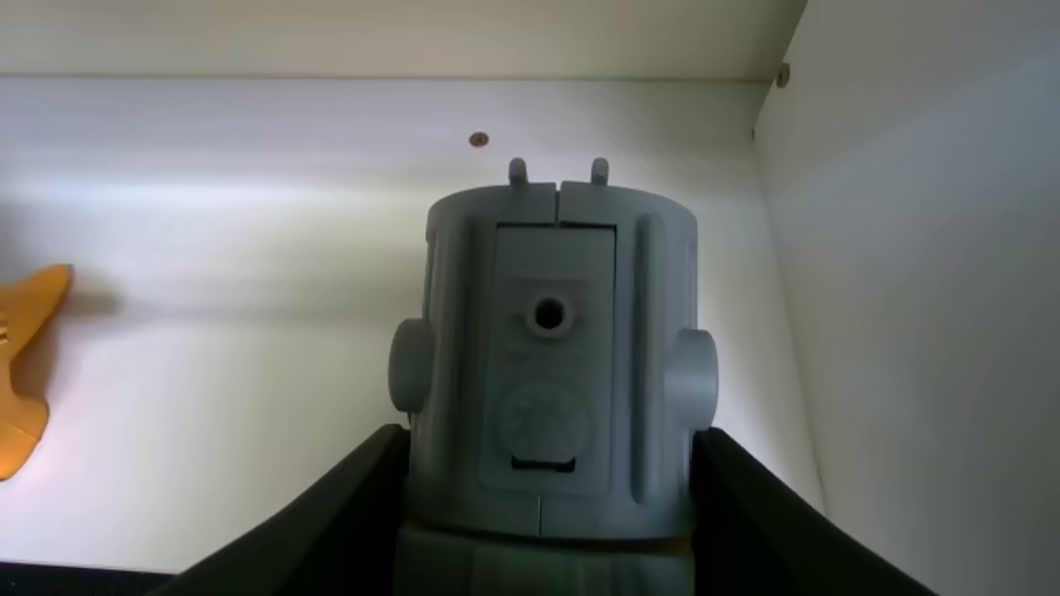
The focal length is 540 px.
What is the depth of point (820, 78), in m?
0.160
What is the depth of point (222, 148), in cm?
22.3
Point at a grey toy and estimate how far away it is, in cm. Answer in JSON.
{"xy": [554, 361], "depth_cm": 7.6}
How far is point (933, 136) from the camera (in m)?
0.109
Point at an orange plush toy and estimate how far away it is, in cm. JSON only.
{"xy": [30, 298], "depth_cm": 18.0}
